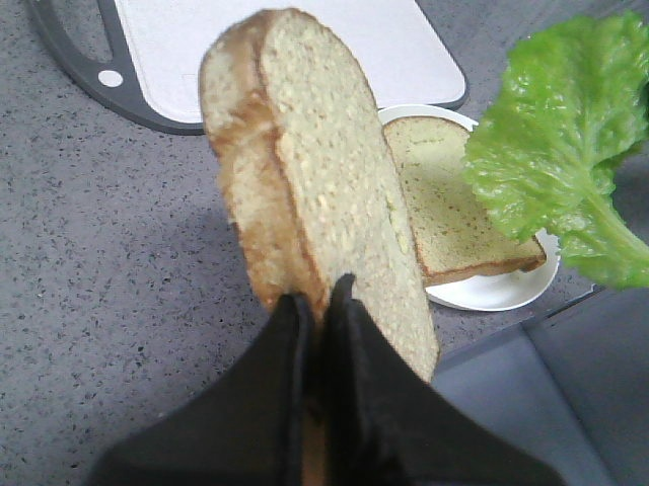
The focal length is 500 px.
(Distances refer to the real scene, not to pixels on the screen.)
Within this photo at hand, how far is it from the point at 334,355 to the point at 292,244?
2.8 cm

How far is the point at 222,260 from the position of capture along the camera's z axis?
31.0cm

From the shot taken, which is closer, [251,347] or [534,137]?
[251,347]

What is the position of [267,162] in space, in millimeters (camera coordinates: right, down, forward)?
(-14, -14, 118)

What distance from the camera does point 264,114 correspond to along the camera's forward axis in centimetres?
11.8

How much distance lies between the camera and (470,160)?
272mm

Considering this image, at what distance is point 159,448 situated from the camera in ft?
0.192

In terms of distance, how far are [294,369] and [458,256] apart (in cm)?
27.5

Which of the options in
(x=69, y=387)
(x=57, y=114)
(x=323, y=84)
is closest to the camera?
(x=323, y=84)

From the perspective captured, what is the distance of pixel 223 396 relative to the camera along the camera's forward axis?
7.5 centimetres

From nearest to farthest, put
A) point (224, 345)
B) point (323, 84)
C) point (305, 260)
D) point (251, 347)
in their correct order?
point (251, 347)
point (305, 260)
point (323, 84)
point (224, 345)

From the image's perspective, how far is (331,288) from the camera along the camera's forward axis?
0.124m

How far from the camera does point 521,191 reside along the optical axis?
0.267 meters

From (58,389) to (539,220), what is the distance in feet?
0.850

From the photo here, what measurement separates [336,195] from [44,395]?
194 mm

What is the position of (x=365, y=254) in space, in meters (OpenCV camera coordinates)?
(0.012, 0.011, 0.155)

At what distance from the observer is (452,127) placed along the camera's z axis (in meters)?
0.418

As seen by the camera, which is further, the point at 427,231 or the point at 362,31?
the point at 362,31

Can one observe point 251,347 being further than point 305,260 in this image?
No

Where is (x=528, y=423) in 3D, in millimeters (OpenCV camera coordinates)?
(477, 477, 1176)

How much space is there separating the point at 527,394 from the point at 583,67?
1144mm

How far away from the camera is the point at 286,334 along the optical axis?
99 mm

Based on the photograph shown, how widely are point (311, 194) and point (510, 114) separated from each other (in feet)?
0.562
